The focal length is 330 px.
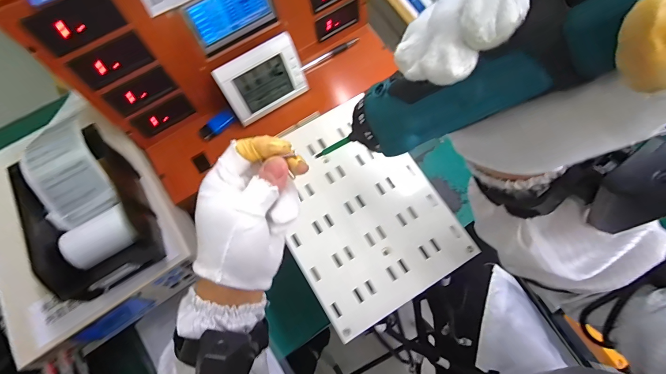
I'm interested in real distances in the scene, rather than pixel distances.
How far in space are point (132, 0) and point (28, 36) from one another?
0.325 ft

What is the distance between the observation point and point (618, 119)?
126 mm

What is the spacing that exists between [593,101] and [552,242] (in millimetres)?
139

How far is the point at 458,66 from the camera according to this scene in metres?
0.13

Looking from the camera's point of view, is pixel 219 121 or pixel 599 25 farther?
pixel 219 121

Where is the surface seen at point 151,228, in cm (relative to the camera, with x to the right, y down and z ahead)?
(-22.4, 5.1, 40.7)

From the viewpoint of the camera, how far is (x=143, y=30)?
14.25 inches

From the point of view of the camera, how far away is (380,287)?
351 millimetres

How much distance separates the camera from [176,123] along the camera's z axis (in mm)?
472

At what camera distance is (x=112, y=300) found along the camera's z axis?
1.259ft

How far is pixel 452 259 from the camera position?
0.36 meters

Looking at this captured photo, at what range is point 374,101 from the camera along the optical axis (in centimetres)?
18.0

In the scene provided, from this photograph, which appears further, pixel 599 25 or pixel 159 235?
pixel 159 235

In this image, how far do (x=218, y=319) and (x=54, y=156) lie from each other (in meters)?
0.29

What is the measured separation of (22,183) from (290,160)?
0.33 meters

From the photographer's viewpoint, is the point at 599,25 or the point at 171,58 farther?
the point at 171,58

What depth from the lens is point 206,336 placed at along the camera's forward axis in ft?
0.75

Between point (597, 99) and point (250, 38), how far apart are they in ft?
1.41

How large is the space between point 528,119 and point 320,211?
25.2 cm

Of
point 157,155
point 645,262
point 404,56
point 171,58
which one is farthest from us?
point 157,155

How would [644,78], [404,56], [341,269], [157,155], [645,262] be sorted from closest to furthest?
[644,78] → [404,56] → [645,262] → [341,269] → [157,155]

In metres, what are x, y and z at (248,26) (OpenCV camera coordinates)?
(-0.112, -0.214, 0.439)

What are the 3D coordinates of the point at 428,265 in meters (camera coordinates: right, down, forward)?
(0.104, 0.085, 0.357)
